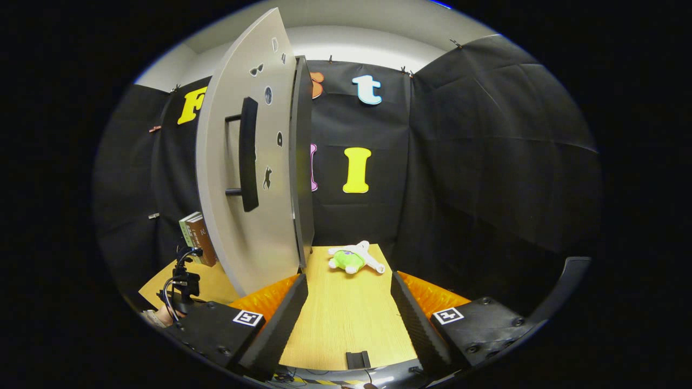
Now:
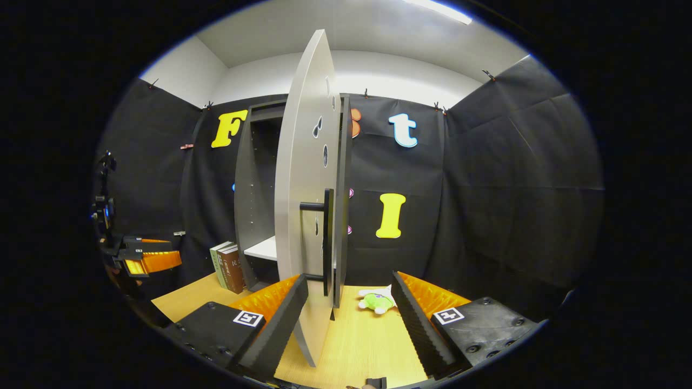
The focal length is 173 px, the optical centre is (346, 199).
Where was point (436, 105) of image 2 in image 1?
[402, 69]
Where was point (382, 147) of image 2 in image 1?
[346, 105]
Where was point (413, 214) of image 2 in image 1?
[380, 168]
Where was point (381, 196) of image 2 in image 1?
[346, 151]
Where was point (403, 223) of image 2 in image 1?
[369, 177]
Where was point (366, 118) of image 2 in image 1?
[329, 80]
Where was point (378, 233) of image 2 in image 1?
[345, 188]
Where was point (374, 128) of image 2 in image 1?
[337, 88]
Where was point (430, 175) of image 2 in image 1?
[396, 131]
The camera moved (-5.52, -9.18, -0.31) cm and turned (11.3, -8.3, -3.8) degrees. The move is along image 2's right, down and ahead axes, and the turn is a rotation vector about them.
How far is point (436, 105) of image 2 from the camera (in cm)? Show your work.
In image 1: (402, 69)
Lens distortion: too large to triangulate
Depth by eye ≈ 99.5 cm
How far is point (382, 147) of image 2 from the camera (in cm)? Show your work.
In image 1: (346, 105)
Lens distortion: too large to triangulate
Depth by eye ≈ 101.1 cm
